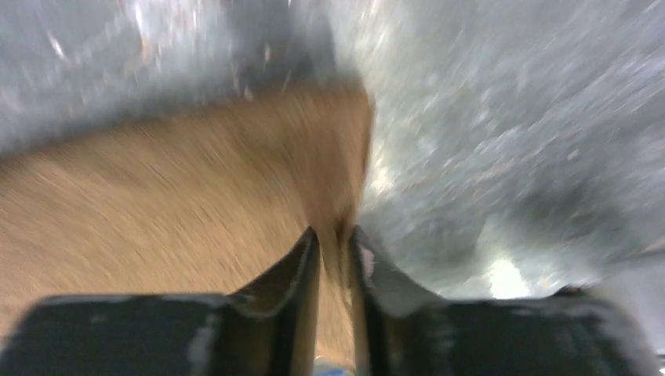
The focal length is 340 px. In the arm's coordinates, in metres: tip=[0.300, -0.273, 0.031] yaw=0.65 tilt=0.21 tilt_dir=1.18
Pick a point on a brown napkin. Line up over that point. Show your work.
Brown napkin: at (160, 205)
Going straight down, the gripper lands at: (331, 223)
Offset right in the picture ≈ -0.070 m
Offset up in the picture ≈ 0.015 m
Picture right, in the arm's axes = (cos(yaw), sin(yaw)) = (cos(0.65), sin(0.65)) = (0.796, 0.605)
Picture up, in the arm's axes = (-sin(yaw), cos(yaw)) = (-0.605, 0.796)
Move = offset right * picture right + offset up * picture up = -0.070 * (0.796, 0.605) + 0.015 * (-0.605, 0.796) = (-0.065, -0.030) m
Target = tip + move = (0.300, -0.273) + (-0.065, -0.030) = (0.235, -0.303) m
Distance to move = sqrt((-0.065)^2 + (-0.030)^2) = 0.072 m
Lined up before moving (within 0.02 m)? 0.072 >= 0.02, so no
